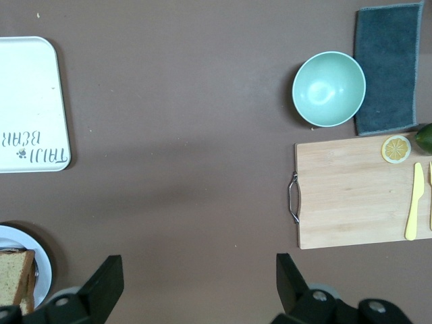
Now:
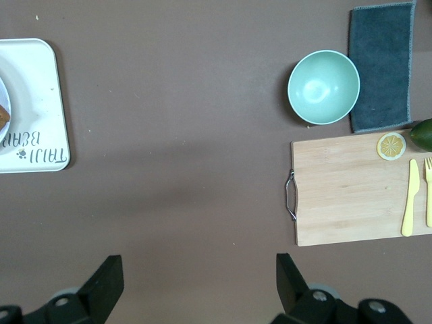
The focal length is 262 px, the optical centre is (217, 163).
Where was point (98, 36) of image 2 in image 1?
[100, 35]
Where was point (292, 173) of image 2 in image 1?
[295, 176]
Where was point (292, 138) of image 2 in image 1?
[296, 140]
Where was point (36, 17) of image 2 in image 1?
[37, 15]
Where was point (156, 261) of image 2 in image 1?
[157, 263]
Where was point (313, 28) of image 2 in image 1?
[319, 29]
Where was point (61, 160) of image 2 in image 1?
[62, 160]
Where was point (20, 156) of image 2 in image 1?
[20, 156]
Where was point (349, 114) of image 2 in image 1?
[354, 116]
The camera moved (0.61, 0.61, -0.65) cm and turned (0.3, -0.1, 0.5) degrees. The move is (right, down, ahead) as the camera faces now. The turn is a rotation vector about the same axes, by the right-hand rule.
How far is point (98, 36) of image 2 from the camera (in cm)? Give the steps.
In image 1: (100, 35)
Lens distortion: small
Without the rotation = (100, 35) rotated by (-0.3, 0.1, -0.5) degrees = (100, 38)
Shift in x = 100 - 98 = 2 px, too small to triangulate
Depth ≈ 51.1 cm
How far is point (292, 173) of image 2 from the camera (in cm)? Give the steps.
In image 1: (295, 176)
Lens distortion: small
Without the rotation = (295, 176) rotated by (-0.3, 0.1, -0.5) degrees = (296, 177)
Shift in x = 296 - 292 = 4 px, too small to triangulate
Depth ≈ 55.1 cm
